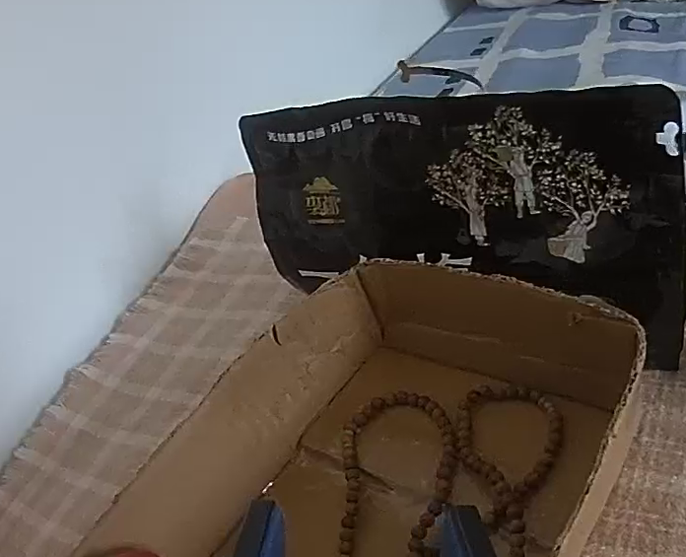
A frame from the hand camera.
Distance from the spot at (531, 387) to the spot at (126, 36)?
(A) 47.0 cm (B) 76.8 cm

A

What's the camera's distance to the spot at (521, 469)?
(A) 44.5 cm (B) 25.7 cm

B

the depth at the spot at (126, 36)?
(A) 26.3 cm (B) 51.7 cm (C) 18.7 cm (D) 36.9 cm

B

